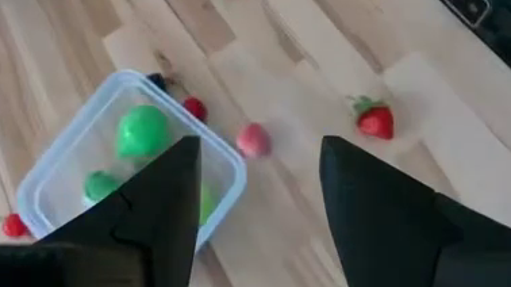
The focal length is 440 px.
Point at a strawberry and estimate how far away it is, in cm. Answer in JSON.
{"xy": [375, 121], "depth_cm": 38.8}
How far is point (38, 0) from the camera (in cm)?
56.2
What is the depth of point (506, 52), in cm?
39.7
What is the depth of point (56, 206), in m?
0.460
